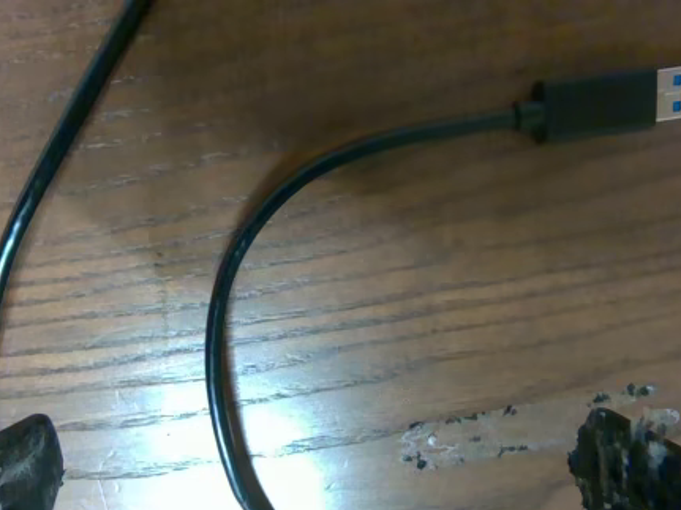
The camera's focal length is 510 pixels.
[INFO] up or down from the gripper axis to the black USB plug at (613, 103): Up.
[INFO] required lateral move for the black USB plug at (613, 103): Right.
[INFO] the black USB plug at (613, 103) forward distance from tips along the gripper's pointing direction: 58 millimetres.
